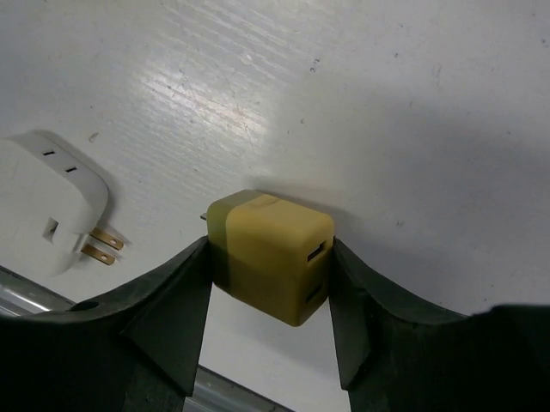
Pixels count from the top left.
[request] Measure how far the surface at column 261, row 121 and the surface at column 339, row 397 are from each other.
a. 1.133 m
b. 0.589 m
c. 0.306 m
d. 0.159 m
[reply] d.
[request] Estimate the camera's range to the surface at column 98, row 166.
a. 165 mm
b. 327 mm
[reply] a.
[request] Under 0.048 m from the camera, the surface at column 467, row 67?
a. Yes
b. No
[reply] b.
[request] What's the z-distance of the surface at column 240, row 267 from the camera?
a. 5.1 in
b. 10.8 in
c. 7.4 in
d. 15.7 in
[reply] a.
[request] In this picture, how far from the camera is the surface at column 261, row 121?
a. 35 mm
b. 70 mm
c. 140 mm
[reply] c.
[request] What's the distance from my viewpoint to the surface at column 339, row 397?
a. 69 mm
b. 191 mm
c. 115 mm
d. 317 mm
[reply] b.
